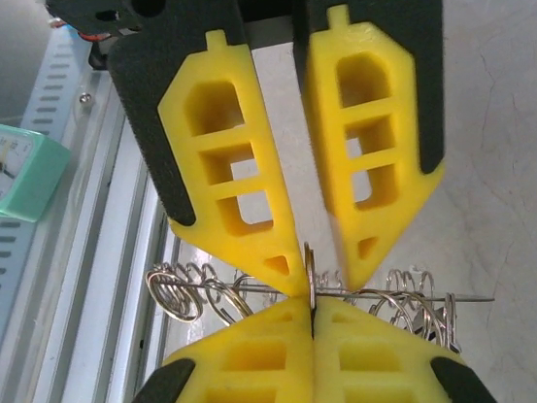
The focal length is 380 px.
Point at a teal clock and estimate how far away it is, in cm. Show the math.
Location: (33, 161)
Edges: (18, 219), (36, 133)
Span in pixels = √((36 − 18)² + (219 − 133)²) = 88 px
Real span ≈ 6.1 cm
Depth = focal length × real span ÷ span in pixels = 380 × 6.1 ÷ 88 = 26.3 cm
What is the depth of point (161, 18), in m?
0.071
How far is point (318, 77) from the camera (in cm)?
7.5
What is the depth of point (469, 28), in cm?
32.0
